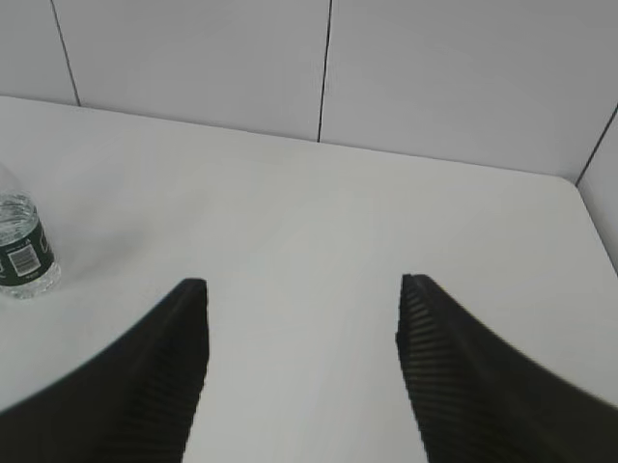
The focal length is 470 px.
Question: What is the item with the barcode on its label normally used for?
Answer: It is normally used to hold a drink, such as water.

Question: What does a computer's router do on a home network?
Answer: It passes data between devices and the internet.

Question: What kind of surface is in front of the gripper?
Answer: It is a plain, smooth white surface.

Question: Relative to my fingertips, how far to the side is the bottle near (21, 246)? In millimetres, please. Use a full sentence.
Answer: Seen from the wrist camera, the bottle near (21, 246) is offset from the fingertips by 258mm left.

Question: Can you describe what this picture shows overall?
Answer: The photo shows a mostly empty white surface with pale panels standing behind it. A clear plastic bottle with a dark green label is partly in view at the left edge. Two dark gripper fingers reach in from the bottom.

